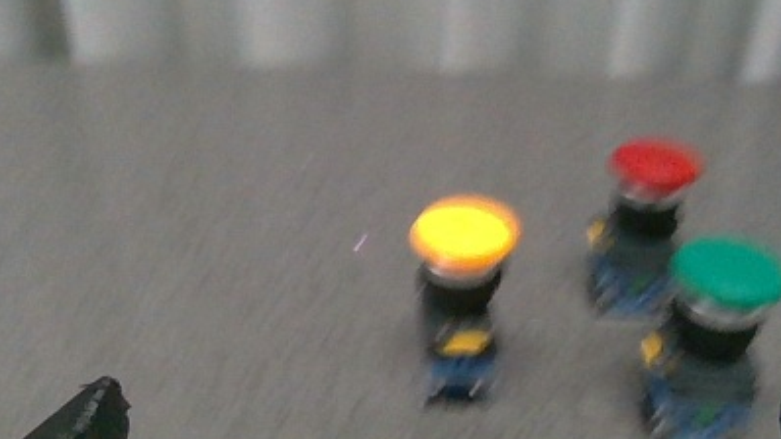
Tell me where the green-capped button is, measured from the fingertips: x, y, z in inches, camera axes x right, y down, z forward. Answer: (4.6, -0.2, 6.4)
